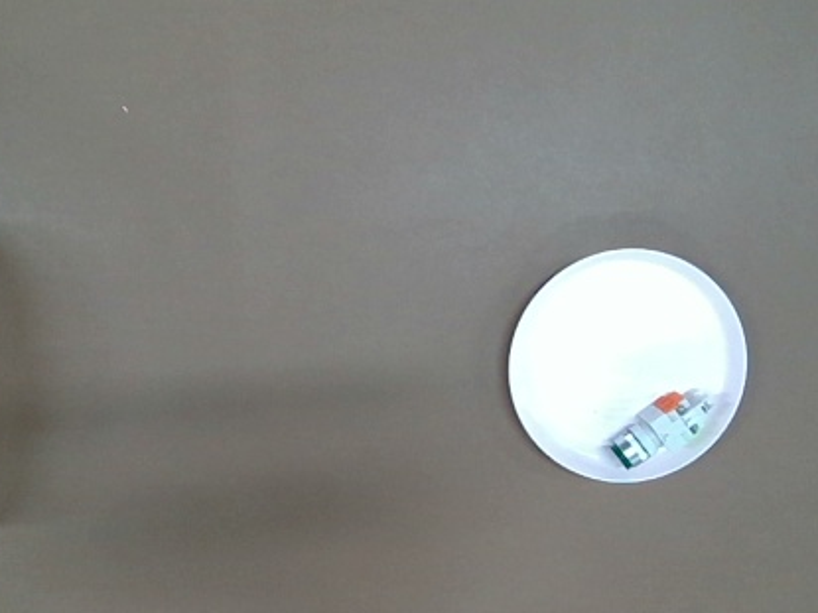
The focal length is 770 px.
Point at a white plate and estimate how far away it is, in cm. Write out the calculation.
Position in the image: (631, 326)
Opposite edges: (509, 365), (746, 365)
Size in the image = 746 − 509 = 237 px
Physical size ≈ 18.5 cm
Distance from the camera = focal length × physical size ÷ size in the image = 770 × 18.5 ÷ 237 = 60.1 cm
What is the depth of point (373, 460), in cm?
63.4
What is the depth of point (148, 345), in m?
0.628
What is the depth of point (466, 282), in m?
0.607
